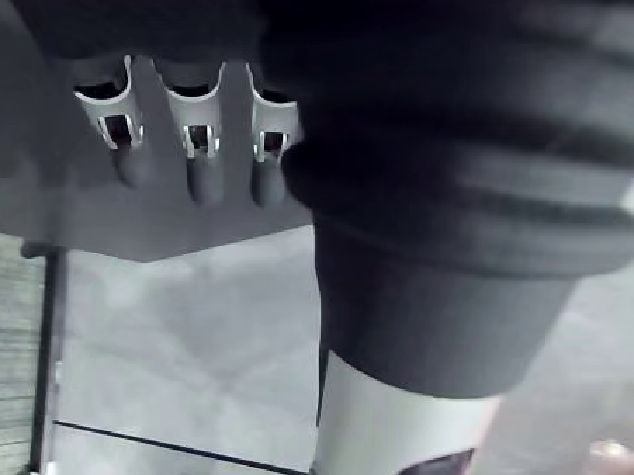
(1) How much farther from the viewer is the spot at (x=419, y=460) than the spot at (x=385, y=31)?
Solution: 2.4 cm behind.
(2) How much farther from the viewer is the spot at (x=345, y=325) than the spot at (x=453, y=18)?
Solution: 2.3 cm behind.
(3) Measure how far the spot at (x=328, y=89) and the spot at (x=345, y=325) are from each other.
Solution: Close to 3.9 cm.
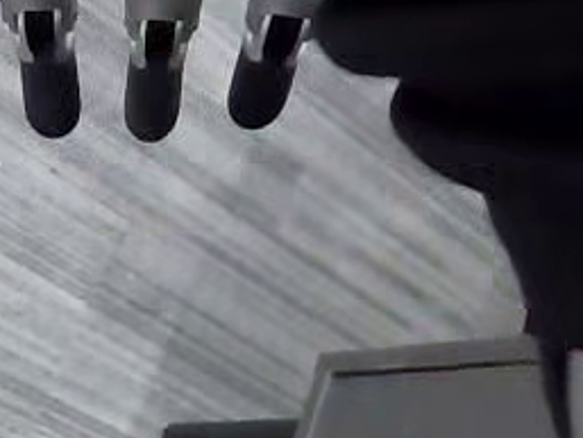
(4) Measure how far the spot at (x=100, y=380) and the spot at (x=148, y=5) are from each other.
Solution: Close to 49.0 cm.
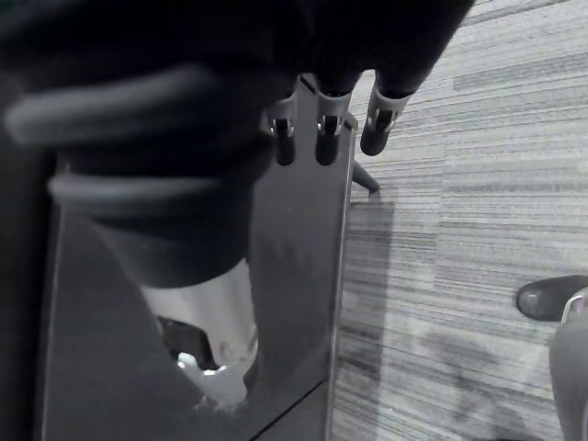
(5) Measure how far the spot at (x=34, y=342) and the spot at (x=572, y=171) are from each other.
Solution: Close to 69.8 cm.
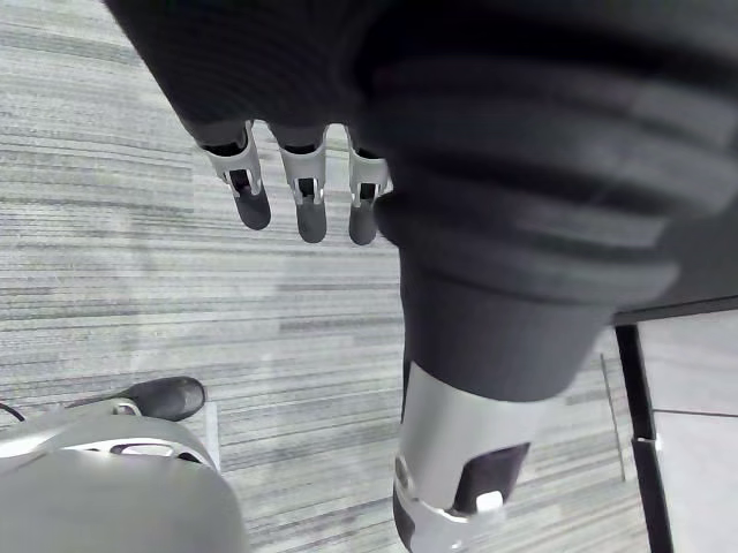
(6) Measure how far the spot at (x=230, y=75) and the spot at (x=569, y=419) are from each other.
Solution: Close to 103.6 cm.
